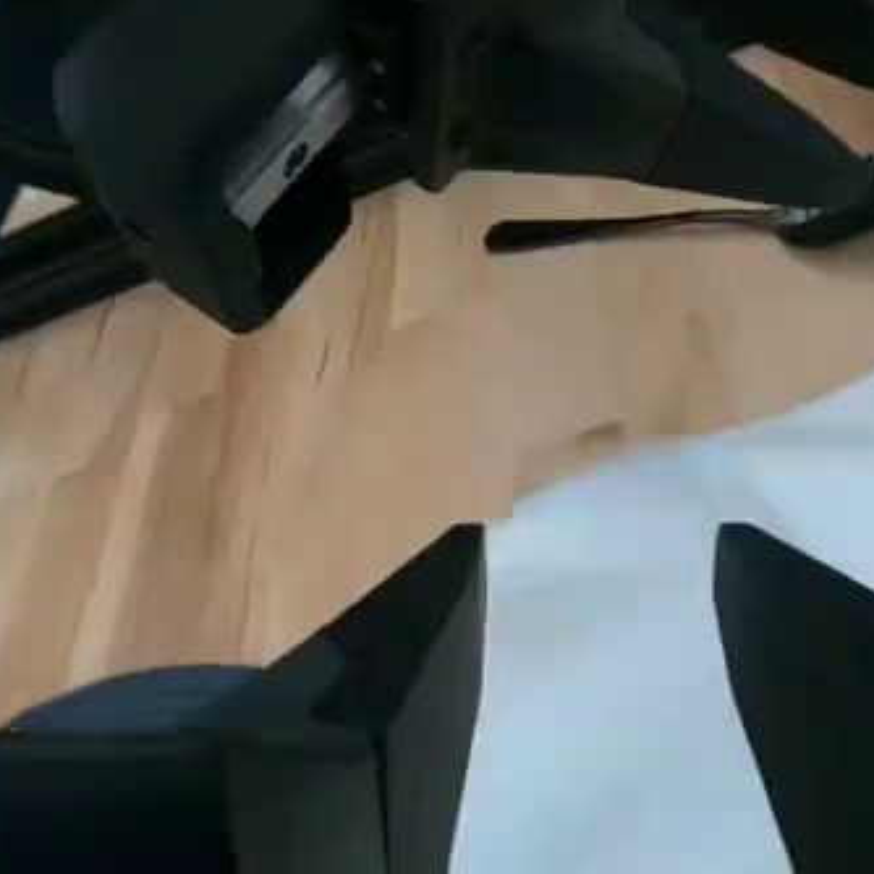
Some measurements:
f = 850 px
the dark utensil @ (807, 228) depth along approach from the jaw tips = 19.3 centimeters
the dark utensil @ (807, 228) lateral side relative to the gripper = right
